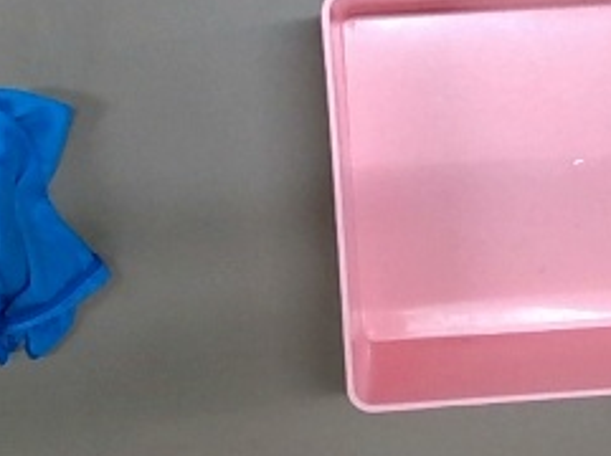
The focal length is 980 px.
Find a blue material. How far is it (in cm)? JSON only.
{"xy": [16, 272], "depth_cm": 61.1}
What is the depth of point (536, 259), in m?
0.640
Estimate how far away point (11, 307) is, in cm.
62.3
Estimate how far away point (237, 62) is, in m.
0.625
